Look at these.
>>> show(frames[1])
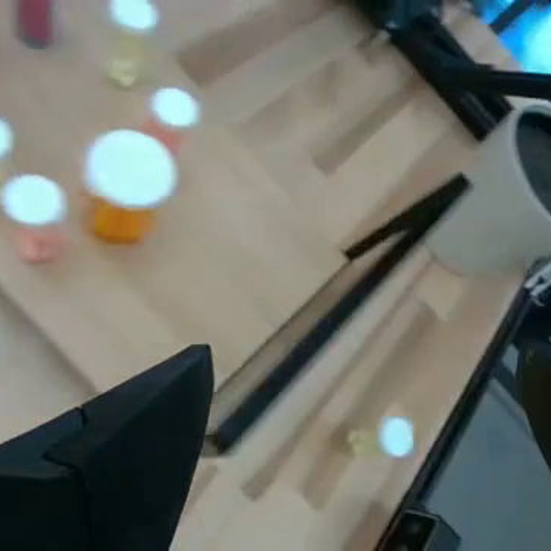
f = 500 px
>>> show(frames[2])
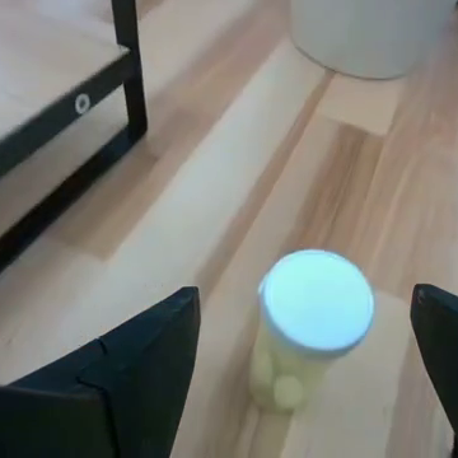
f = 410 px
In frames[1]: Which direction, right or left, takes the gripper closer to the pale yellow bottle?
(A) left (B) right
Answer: A
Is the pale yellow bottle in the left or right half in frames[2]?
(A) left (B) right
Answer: B
